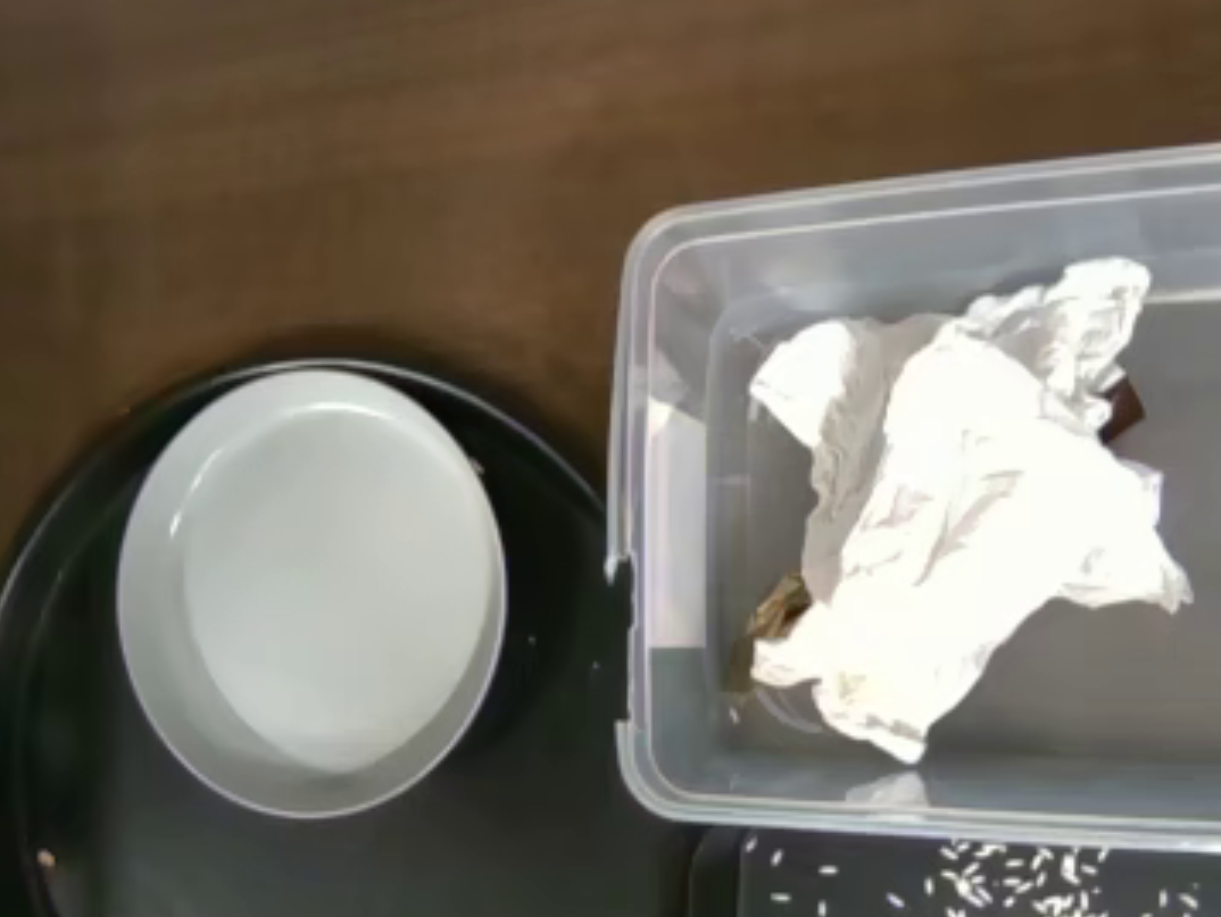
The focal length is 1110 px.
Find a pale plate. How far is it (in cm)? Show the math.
Pixel: (312, 564)
Opposite edges: (310, 373), (310, 816)
Span in pixels = 816 − 373 = 443 px
Physical span ≈ 18.8 cm
Distance = focal length × physical span ÷ span in pixels = 1110 × 18.8 ÷ 443 = 47.1 cm
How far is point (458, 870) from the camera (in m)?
0.460
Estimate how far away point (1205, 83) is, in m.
0.394
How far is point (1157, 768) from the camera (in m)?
0.380
